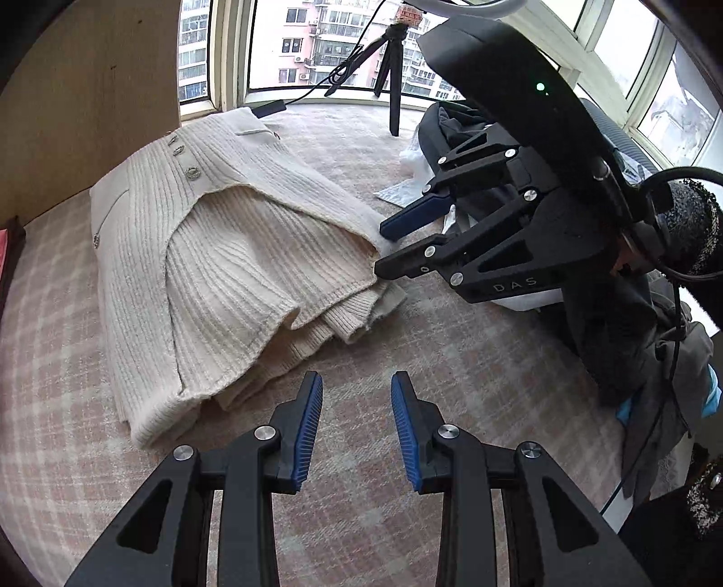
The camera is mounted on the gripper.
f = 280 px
In three-dimensional space, how far apart are the spot at pixel 183,215 and the spot at pixel 175,451 in meters? Tell me briefly. -> roughly 0.155 m
what's the real distance the spot at pixel 262,253 to the bed at 467,369
Measure in meters. Tell me briefly. -> It comes to 0.159 m.
Estimate the camera's range to the bed at 467,369. Measure in meters. Tell me briefly. -> Approximately 0.178 m.
How far is the spot at pixel 175,451 from where the picture was taken in meters? Tell me briefly. -> Depth: 0.063 m.
Quick one: depth of the spot at pixel 280,174 in meters? Tell me briefly. -> Looks like 0.188 m.
How far is the spot at pixel 288,114 to the spot at pixel 277,312 in meters? Tell me briefly. -> Roughly 0.374 m in a straight line.
How far away does the spot at pixel 277,312 sit from the point where this was shot in meters? Tell me briefly. -> Approximately 0.148 m.
